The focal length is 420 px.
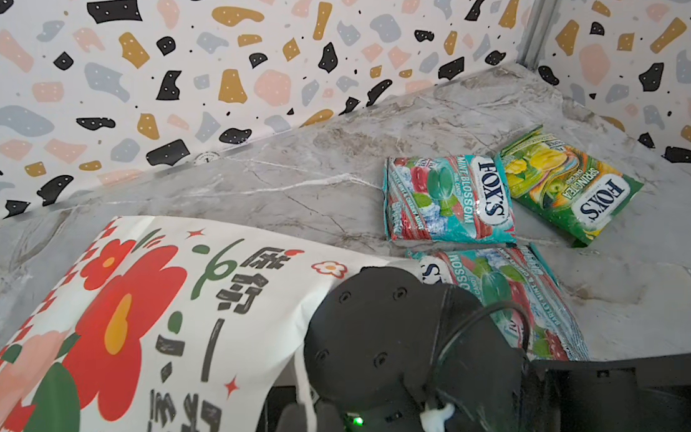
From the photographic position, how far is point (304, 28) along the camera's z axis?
56.6 centimetres

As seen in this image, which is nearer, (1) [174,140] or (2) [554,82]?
(1) [174,140]

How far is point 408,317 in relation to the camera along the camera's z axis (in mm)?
157

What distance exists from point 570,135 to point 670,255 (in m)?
0.209

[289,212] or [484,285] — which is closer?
[484,285]

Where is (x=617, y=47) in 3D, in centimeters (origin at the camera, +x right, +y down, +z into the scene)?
(42.6, -24.9, 68.0)

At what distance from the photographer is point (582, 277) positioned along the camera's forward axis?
0.479 metres

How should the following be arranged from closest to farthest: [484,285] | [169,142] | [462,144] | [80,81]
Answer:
1. [484,285]
2. [80,81]
3. [169,142]
4. [462,144]

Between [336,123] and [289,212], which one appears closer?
[289,212]

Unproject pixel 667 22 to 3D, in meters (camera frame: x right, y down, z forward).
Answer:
(0.451, -0.257, 0.612)

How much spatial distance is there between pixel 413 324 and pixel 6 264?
0.512 meters

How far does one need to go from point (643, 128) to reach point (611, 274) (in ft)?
1.092

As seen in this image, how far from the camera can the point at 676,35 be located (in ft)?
1.998

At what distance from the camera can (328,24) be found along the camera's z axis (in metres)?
0.581

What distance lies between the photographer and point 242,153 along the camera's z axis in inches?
23.21

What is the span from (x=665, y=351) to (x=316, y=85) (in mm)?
511

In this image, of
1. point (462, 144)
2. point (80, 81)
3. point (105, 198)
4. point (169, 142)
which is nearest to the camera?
point (80, 81)

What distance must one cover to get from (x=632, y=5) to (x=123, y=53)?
2.359 feet

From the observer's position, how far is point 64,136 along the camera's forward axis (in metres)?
0.498

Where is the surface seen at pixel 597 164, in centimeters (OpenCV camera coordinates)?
(31.8, -6.3, 55.4)

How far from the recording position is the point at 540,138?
0.584m

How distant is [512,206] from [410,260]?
0.182m

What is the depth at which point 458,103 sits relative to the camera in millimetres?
687
